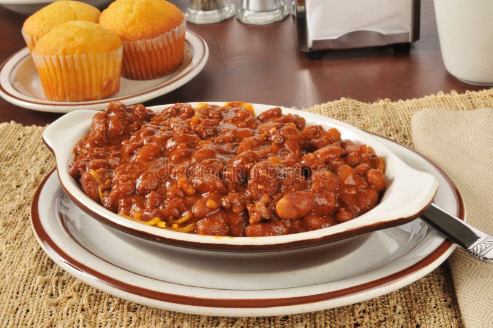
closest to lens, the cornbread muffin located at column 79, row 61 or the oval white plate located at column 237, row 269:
the oval white plate
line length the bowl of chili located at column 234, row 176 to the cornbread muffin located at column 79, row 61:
0.27m
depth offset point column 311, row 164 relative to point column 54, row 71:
-0.22m
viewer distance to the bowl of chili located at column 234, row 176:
0.49m
